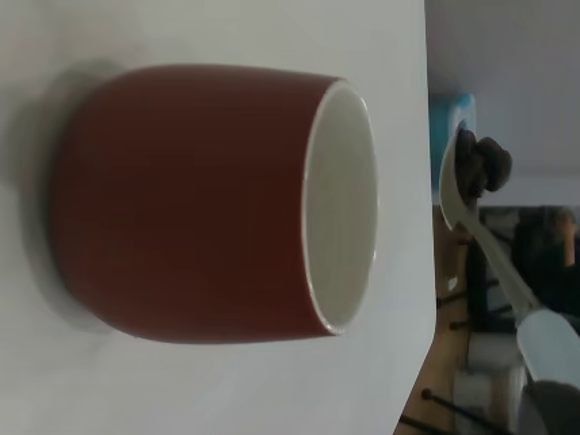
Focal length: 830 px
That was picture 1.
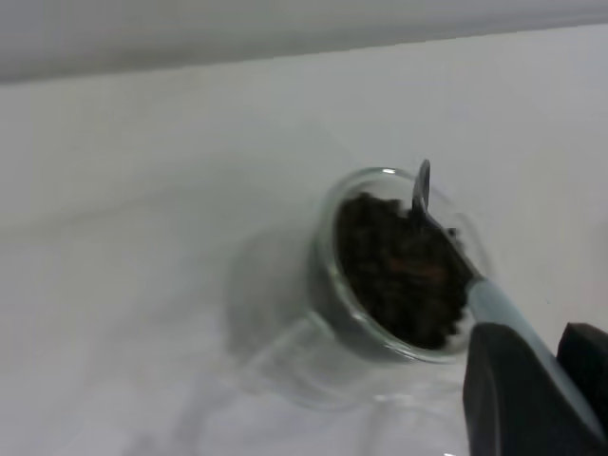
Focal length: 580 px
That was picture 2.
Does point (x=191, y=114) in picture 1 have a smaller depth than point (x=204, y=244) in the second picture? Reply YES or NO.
YES
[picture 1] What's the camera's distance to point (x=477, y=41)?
133.5 cm
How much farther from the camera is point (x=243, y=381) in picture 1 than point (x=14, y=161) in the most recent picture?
13.7 cm
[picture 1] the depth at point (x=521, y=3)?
127.0 cm
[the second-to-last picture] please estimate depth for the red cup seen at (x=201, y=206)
23.1 cm
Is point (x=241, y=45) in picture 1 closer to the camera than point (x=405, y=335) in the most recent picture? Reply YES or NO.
NO
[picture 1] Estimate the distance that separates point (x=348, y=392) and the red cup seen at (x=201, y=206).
36.9 cm
